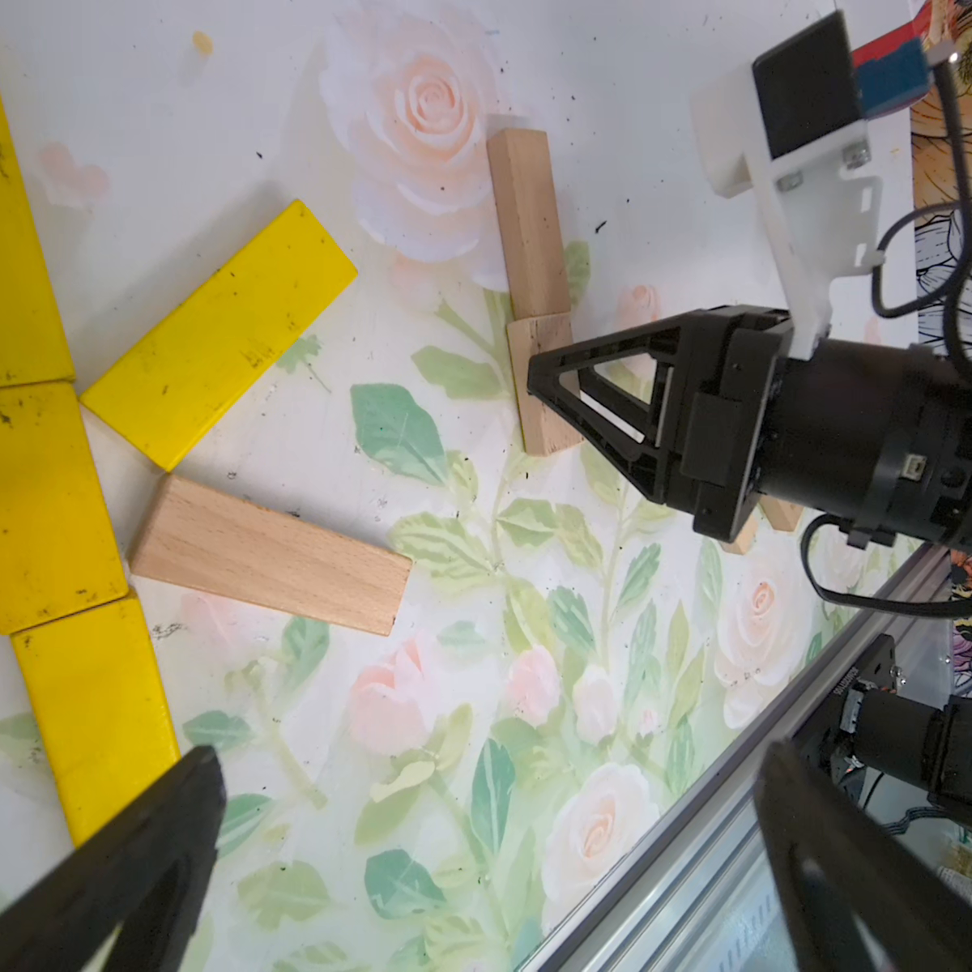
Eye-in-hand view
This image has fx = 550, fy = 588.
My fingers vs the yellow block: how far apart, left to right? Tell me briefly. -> Maybe 0.124 metres left.
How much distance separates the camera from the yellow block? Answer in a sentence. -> I'd say 0.144 metres.
